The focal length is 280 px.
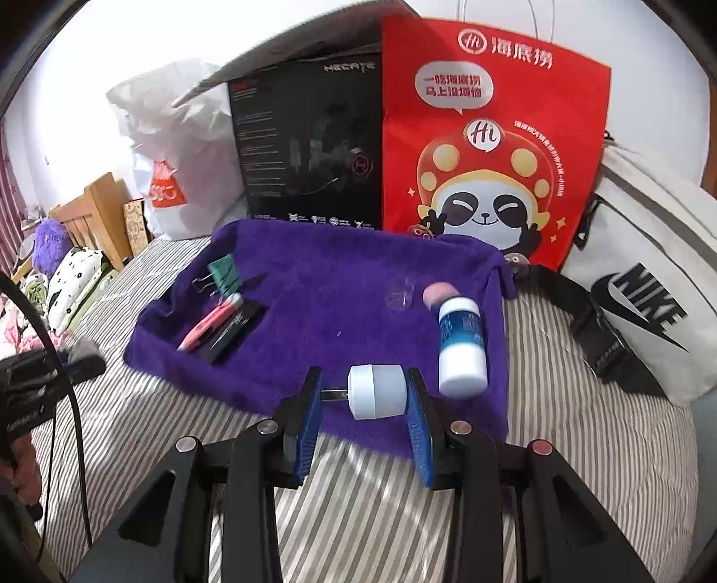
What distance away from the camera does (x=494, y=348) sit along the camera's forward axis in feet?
0.623

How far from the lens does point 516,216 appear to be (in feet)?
0.818

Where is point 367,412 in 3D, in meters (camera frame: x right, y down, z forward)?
(0.001, 0.042, 0.102)

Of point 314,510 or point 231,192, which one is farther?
point 231,192

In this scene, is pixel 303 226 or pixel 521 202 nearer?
pixel 521 202

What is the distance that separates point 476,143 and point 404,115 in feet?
0.245

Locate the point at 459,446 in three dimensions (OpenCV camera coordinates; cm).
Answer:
(2.8, 4.1, 7.0)

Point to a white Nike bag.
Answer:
[645,305]

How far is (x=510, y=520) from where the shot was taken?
12.3 cm

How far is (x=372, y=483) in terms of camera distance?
0.511 feet

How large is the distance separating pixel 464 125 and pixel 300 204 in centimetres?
23.2

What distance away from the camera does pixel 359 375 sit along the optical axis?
107mm

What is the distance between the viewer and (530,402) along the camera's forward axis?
0.188 metres

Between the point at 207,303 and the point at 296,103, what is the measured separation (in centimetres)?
25.2

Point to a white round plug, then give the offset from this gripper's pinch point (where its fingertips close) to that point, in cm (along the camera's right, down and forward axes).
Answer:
[375, 391], offset (0.3, -0.3, -2.7)

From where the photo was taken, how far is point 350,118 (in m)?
0.250

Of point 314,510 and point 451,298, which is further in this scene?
point 451,298

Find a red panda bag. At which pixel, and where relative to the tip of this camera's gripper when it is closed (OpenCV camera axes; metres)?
[489, 144], offset (0.118, -0.191, 0.083)

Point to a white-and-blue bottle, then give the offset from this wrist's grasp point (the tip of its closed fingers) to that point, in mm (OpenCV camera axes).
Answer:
(462,345), offset (68, -7, 57)

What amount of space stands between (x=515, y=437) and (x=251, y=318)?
0.816 ft

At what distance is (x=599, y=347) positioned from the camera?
0.627ft
